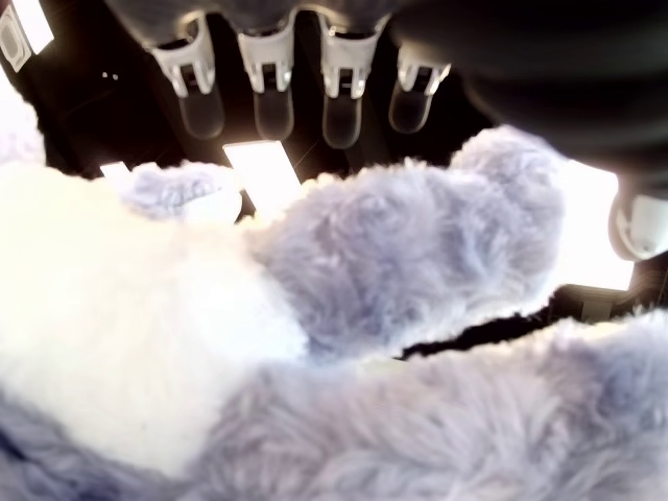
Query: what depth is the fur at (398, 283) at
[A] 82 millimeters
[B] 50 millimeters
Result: A
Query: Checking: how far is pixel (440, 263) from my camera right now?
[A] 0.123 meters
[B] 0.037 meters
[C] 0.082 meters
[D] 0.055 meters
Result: C
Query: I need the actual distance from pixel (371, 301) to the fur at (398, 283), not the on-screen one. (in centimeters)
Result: 0.6 centimeters
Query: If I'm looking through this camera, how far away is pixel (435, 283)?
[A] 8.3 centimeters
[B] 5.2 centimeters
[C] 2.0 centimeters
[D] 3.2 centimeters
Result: A
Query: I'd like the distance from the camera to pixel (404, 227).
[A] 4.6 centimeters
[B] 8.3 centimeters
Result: B
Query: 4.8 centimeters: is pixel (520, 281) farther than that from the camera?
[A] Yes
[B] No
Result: A
